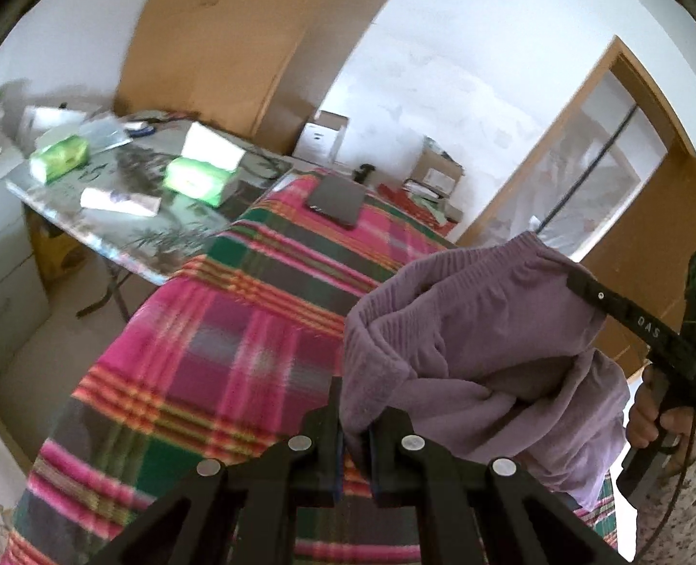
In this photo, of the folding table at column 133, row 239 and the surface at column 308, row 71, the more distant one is the surface at column 308, row 71.
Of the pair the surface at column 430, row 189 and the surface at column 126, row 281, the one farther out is the surface at column 430, row 189.
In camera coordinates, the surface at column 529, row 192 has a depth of 146.3 cm.
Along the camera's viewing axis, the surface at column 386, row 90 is 116.2 cm out.
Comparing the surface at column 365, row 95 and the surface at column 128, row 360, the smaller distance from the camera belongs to the surface at column 128, row 360.
